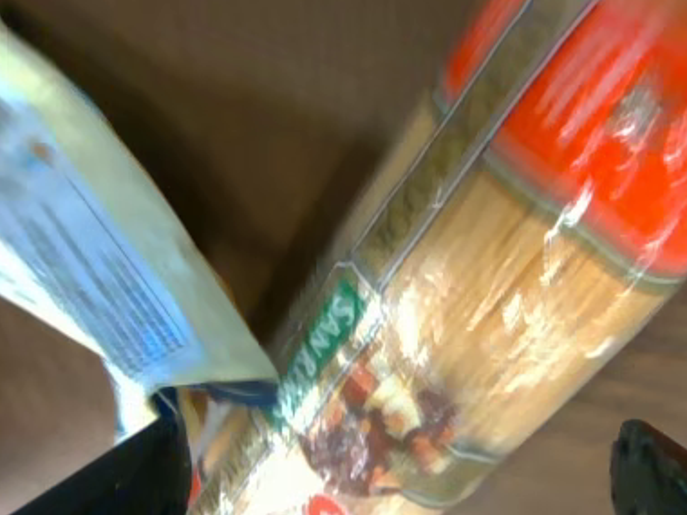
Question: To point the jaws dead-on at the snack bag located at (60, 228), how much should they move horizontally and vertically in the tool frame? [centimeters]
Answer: Move the gripper 13.3 cm to the left and 2.2 cm down.

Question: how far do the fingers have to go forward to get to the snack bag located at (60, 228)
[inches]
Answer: 5.4 in.

